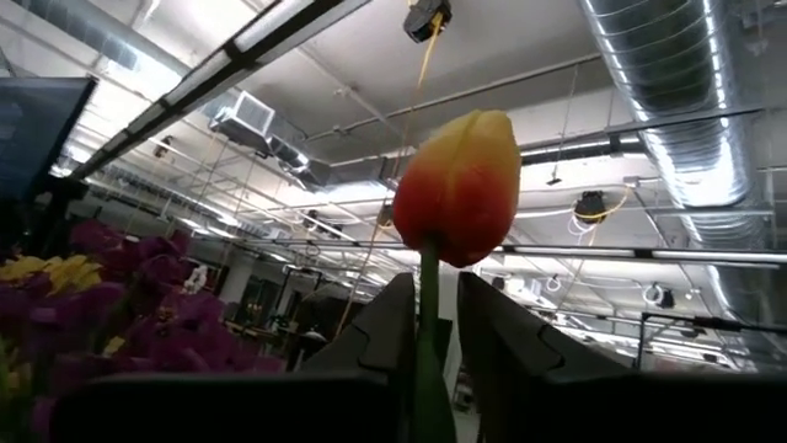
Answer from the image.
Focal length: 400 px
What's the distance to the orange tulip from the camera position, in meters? 0.098 m
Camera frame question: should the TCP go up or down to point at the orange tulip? up
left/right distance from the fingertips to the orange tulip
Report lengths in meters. right: 0.004 m
